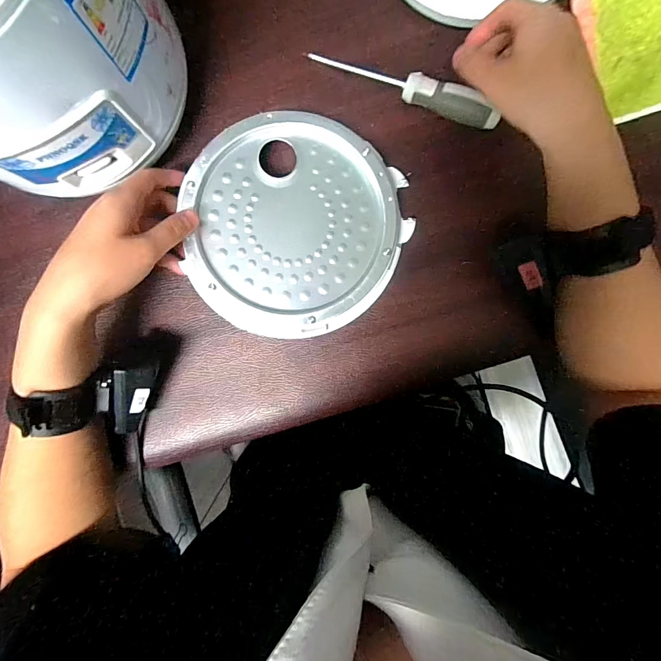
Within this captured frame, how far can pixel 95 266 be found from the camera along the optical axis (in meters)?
0.24

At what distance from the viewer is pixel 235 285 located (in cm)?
31.4

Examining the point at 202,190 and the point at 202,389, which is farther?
the point at 202,389

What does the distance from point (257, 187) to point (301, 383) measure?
0.613 feet

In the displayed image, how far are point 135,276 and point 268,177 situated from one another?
14.4 centimetres

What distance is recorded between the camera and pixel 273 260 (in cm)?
31.9

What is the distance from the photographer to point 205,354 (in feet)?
1.13

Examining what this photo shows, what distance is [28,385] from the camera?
0.25 meters

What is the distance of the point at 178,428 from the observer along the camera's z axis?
344mm

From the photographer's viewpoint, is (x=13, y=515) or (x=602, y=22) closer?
(x=13, y=515)

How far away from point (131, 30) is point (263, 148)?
12.1cm

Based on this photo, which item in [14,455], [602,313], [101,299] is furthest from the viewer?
[602,313]

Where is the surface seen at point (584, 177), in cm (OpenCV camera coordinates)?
(17.7, -10.8, 25.4)

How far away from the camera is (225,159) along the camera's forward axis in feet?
1.01

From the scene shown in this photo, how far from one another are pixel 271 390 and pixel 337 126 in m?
0.25

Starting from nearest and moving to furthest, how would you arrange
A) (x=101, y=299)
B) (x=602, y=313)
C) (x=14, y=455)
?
(x=101, y=299)
(x=14, y=455)
(x=602, y=313)

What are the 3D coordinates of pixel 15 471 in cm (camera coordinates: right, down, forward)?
(-24.8, 11.0, 27.8)

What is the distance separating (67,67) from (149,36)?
66 millimetres

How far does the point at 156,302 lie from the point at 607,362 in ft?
1.34

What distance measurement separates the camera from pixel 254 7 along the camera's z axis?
32.5cm

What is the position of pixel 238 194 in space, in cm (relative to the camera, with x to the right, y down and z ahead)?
(-8.4, -12.4, 31.3)

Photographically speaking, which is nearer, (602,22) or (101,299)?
(101,299)

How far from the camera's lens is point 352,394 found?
0.34 m
